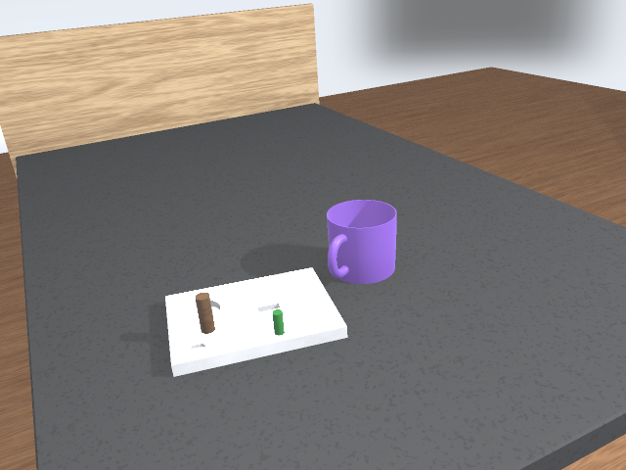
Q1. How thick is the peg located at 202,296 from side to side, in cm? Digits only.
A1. 1.4

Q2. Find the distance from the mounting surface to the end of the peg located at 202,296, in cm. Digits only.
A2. 4.0

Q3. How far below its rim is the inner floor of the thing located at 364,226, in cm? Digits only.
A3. 6.6

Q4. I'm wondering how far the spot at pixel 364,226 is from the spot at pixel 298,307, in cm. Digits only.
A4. 16.2

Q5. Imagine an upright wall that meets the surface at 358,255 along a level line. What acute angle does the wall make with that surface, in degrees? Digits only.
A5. 2

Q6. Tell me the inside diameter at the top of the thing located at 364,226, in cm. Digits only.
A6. 7.8

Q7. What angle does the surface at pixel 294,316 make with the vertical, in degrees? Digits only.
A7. 90

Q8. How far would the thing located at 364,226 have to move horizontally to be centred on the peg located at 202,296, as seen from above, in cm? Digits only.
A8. 21.1

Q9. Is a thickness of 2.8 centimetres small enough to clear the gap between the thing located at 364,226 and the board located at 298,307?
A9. no

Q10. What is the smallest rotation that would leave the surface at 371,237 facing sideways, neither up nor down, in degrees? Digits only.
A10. 1

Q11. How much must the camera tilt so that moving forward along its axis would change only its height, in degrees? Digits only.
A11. 64

